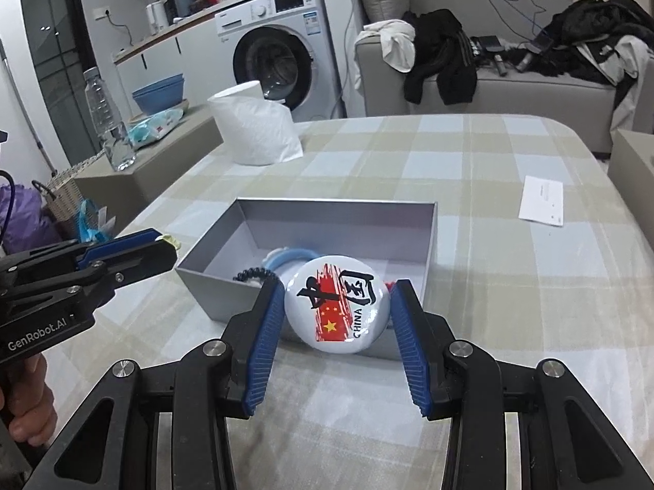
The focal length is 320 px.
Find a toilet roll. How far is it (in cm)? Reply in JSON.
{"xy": [257, 129], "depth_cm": 48.4}
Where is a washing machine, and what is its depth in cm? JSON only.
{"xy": [274, 38], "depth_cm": 134.1}
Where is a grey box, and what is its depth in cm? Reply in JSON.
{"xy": [391, 236], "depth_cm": 25.3}
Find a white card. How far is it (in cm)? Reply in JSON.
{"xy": [540, 206], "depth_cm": 28.8}
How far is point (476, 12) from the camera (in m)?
1.36
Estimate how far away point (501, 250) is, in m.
0.26
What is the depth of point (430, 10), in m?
1.45
